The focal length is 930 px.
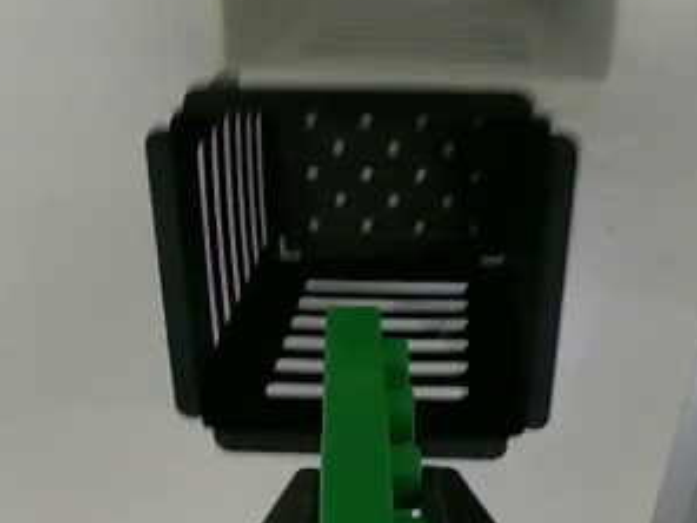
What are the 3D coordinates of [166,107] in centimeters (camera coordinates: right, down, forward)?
(-5.7, -4.8, 29.9)

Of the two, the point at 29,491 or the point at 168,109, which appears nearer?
the point at 168,109

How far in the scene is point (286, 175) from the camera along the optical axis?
299mm

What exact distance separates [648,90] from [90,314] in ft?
0.656

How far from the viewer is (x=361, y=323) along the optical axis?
159 millimetres

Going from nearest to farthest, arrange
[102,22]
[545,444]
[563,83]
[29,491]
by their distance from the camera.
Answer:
1. [563,83]
2. [102,22]
3. [545,444]
4. [29,491]

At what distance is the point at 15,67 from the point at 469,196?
0.148 meters

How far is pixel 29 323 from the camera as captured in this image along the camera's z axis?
13.15 inches

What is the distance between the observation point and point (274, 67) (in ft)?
0.608

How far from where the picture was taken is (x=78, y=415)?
347 millimetres

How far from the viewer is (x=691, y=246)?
299 millimetres

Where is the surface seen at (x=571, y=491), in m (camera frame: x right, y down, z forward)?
(0.084, 0.086, 0.338)

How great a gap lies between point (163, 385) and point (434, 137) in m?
0.134

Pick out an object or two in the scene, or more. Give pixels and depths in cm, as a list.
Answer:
- green brick (363, 413): 13.6 cm
- black bin (191, 269): 20.7 cm

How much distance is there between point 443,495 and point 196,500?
0.251 metres

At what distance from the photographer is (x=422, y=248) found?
1.006ft

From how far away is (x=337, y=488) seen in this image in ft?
0.397

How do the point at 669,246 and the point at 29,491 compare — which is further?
the point at 29,491
